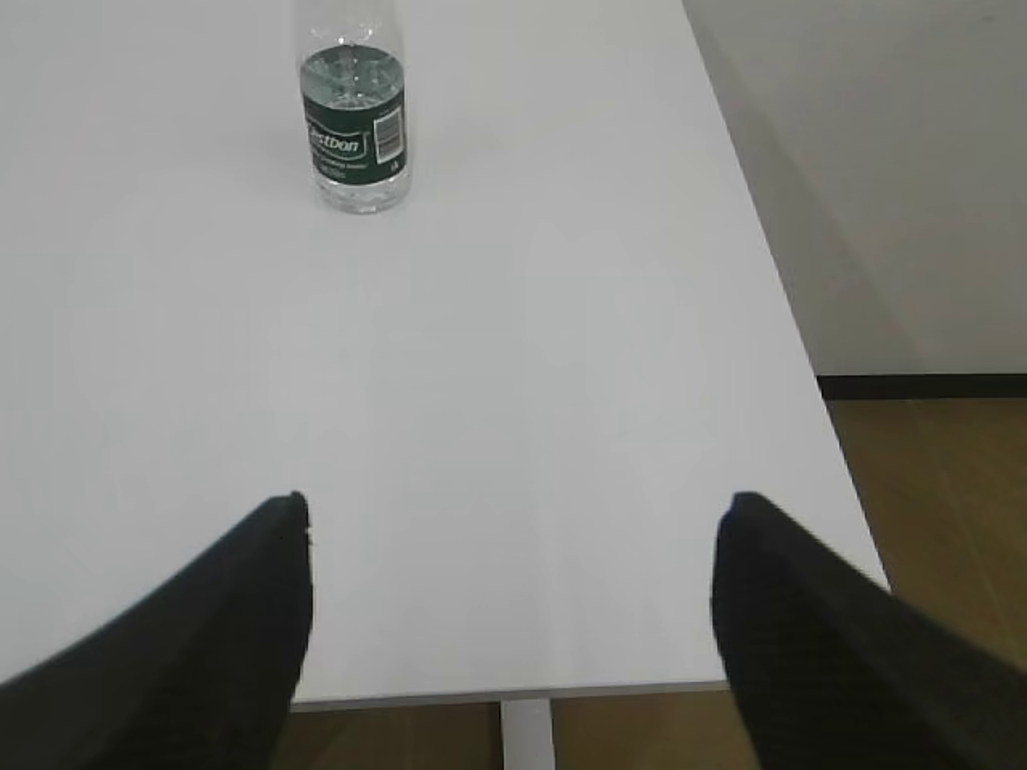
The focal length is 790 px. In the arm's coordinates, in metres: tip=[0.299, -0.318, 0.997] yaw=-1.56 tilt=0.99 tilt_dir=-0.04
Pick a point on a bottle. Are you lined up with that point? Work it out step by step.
Bottle: at (355, 109)
Going straight down, the gripper lands at: (465, 724)
Offset right in the picture ≈ -0.062 m
Offset up in the picture ≈ 0.287 m
Picture right, in the arm's axes = (cos(yaw), sin(yaw)) = (cos(-1.56), sin(-1.56)) = (0.011, -1.000)
Picture up, in the arm's axes = (-sin(yaw), cos(yaw)) = (1.000, 0.011)
Move = offset right * picture right + offset up * picture up = -0.062 * (0.011, -1.000) + 0.287 * (1.000, 0.011) = (0.286, 0.065) m
Target = tip + move = (0.299, -0.318) + (0.286, 0.065) = (0.585, -0.253) m
Distance to move = sqrt(0.286^2 + 0.065^2) = 0.293 m
Lined up (within 0.02 m)? 0.293 >= 0.02, so no
